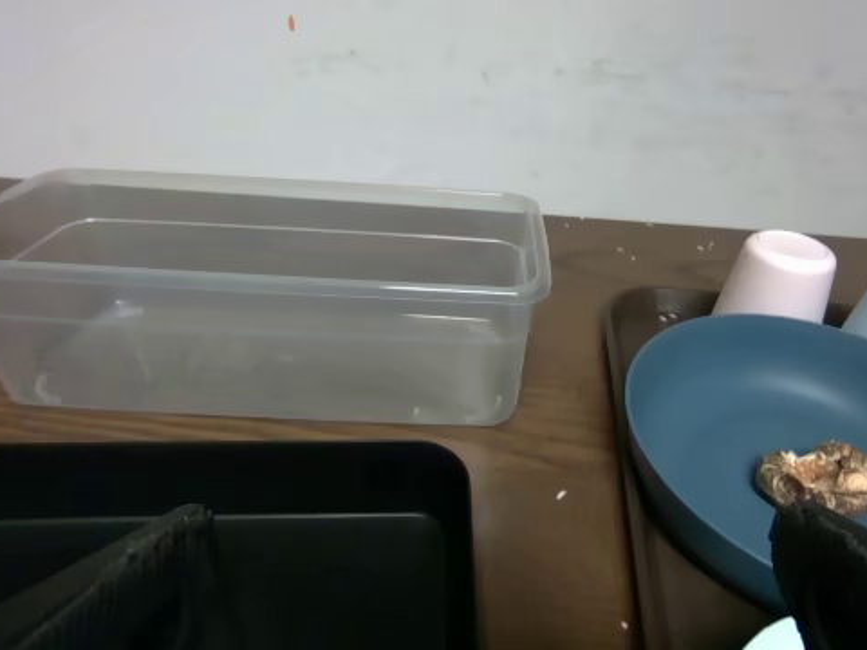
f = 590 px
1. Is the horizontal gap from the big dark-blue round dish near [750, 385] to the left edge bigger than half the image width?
yes
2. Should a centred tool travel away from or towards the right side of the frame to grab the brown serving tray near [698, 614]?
towards
